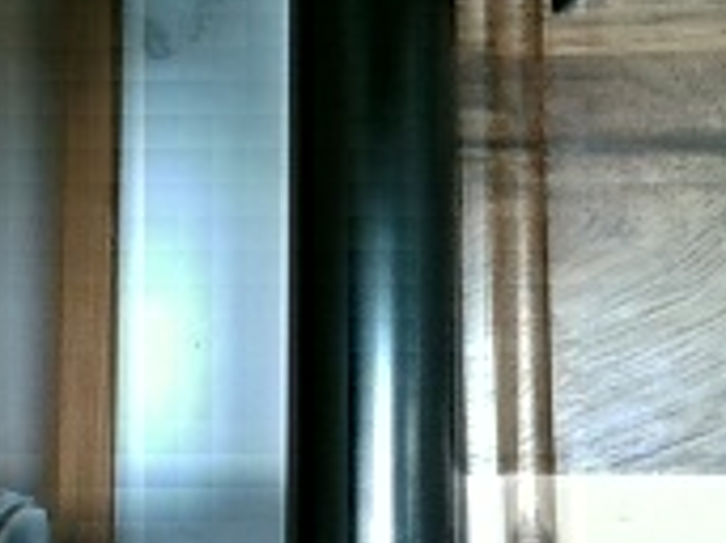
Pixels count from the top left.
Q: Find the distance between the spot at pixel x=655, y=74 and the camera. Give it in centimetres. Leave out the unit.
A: 21.2
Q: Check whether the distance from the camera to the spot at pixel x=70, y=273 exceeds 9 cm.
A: Yes
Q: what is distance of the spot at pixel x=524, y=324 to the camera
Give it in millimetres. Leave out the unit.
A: 211
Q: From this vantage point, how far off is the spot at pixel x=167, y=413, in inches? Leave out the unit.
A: 8.4
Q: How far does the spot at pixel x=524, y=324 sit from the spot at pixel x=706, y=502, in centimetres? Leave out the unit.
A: 4.0
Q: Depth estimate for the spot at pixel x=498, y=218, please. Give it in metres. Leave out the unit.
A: 0.211
